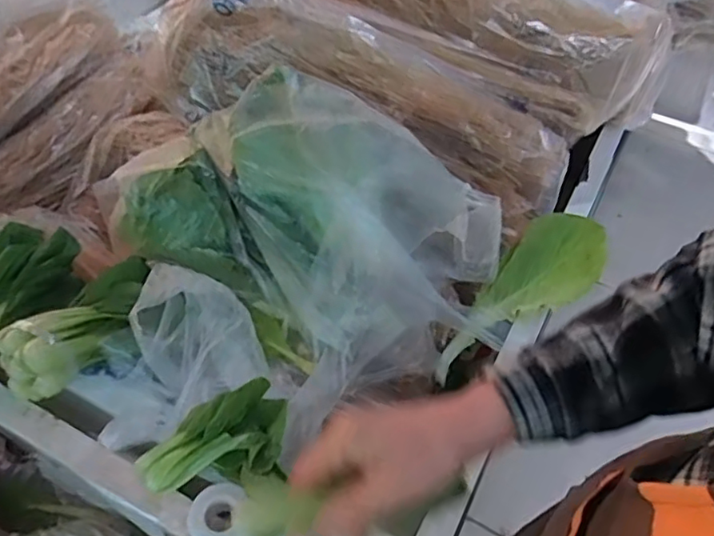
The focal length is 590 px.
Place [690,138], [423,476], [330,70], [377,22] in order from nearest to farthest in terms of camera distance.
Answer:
[423,476] < [330,70] < [377,22] < [690,138]

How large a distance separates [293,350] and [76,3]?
795 mm

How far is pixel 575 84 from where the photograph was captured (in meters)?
0.758

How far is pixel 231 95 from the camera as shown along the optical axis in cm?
76.7

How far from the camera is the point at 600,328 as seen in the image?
0.373 m

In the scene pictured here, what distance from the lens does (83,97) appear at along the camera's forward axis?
0.968 metres

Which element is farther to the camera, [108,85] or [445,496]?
[108,85]

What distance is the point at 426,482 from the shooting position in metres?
0.343

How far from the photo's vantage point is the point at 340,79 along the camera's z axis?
752mm

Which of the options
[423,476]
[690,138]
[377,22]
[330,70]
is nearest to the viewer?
[423,476]

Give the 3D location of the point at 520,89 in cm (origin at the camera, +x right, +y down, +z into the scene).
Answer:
(21.3, -23.1, 76.2)

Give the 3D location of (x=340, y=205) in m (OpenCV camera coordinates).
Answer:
(-0.018, -0.067, 0.636)

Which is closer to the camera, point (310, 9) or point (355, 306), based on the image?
point (355, 306)

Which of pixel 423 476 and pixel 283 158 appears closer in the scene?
pixel 423 476

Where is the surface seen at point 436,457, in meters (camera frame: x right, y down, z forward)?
(0.047, 0.110, 0.344)

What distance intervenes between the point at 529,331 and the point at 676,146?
2.150 m

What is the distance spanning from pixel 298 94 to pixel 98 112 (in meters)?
0.455

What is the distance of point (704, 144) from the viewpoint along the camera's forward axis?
2456 mm

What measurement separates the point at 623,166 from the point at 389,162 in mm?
1758

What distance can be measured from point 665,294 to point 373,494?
216 mm

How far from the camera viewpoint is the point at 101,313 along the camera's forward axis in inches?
23.15

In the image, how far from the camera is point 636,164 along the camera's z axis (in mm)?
2160

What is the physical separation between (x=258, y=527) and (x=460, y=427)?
0.783ft
